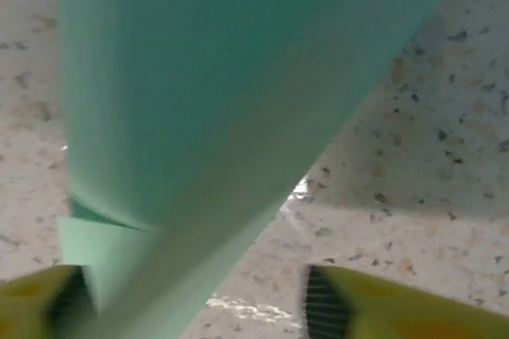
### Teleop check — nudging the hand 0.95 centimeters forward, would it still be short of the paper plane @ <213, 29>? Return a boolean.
true

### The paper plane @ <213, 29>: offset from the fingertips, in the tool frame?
0.3 centimeters to the right, 4.5 centimeters up and 2.2 centimeters forward

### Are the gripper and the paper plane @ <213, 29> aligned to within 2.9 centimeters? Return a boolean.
false

